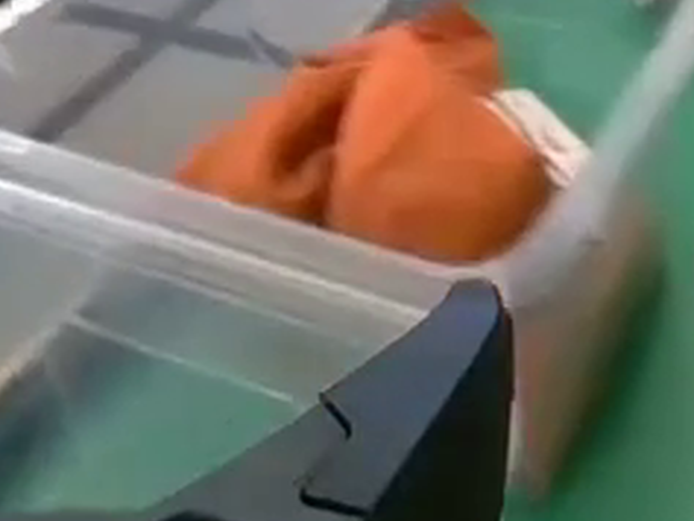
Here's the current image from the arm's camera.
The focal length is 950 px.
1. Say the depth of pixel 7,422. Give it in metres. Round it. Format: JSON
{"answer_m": 0.44}
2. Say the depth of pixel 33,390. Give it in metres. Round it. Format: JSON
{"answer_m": 0.44}
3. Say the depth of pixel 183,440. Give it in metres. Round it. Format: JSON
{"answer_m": 0.43}
